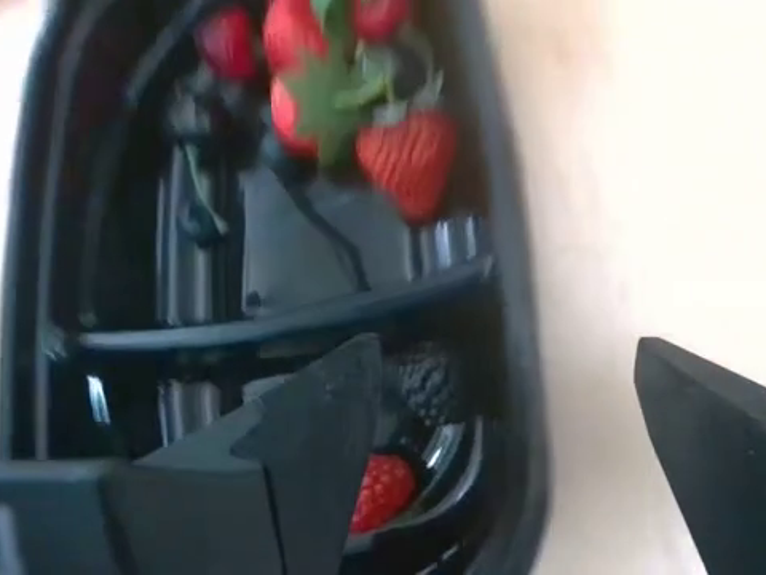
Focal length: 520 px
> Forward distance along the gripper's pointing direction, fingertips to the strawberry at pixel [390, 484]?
approx. 1.1 in
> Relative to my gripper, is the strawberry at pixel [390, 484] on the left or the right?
left
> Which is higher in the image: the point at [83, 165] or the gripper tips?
the point at [83, 165]
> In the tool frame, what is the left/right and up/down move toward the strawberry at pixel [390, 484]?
left: 1.3 in, then down: 2.1 in
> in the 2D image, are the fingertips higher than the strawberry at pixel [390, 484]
yes
